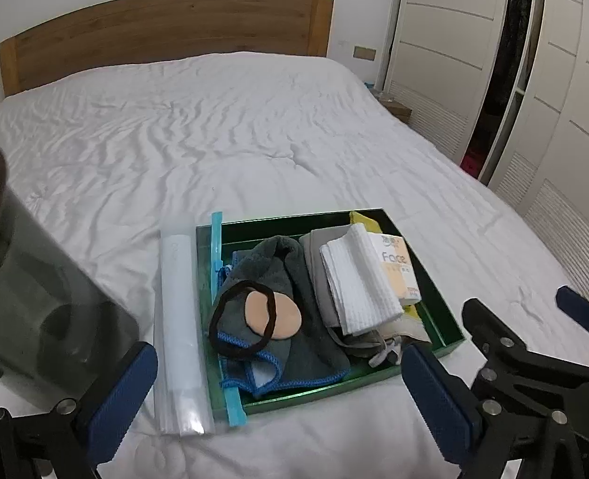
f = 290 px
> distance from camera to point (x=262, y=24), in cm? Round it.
Depth: 118 centimeters.
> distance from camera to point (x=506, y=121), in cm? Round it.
Depth: 104 centimeters.
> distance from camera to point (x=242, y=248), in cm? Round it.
Depth: 36 centimeters.
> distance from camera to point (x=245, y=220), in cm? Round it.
Depth: 40 centimeters.
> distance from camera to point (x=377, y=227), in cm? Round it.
Depth: 39 centimeters.
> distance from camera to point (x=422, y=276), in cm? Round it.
Depth: 35 centimeters.
